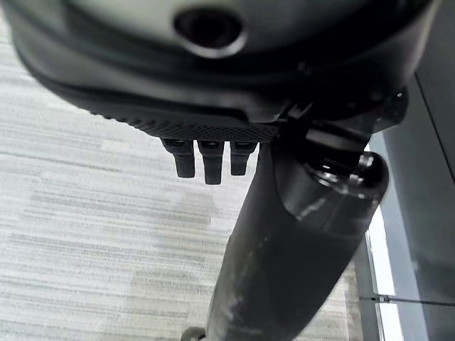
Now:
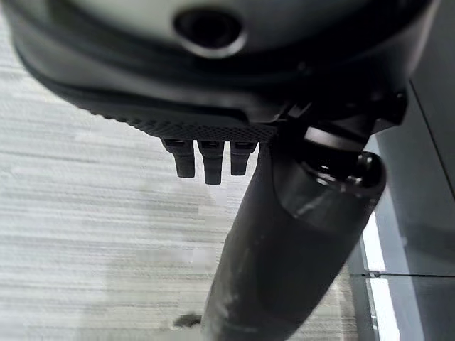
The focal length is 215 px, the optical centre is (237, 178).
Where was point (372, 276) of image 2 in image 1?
[381, 300]
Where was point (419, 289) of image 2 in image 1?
[429, 316]
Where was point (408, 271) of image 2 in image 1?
[419, 297]
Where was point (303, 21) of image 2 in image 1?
on the gripper
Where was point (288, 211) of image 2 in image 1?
on the gripper
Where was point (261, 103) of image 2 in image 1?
on the gripper
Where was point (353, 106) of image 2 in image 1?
on the gripper
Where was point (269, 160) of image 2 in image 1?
on the gripper
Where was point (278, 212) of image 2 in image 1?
on the gripper
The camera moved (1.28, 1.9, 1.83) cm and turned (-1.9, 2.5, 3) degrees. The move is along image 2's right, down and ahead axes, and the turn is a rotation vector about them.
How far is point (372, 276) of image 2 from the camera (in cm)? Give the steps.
Same point in image 1: (381, 300)
Lens distortion: small
Corrected for the turn = (381, 300) rotated by (1.9, -2.5, -3) degrees = (371, 280)
Disparity in y = 280 - 276 = 4 px, too small to triangulate
Depth by eye: about 48.3 cm
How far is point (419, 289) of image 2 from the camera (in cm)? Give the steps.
Same point in image 1: (429, 316)
Lens distortion: small
Corrected for the turn = (429, 316) rotated by (1.9, -2.5, -3) degrees = (416, 292)
Disparity in x = 416 - 419 = -3 px, too small to triangulate
Depth by eye: about 46.6 cm
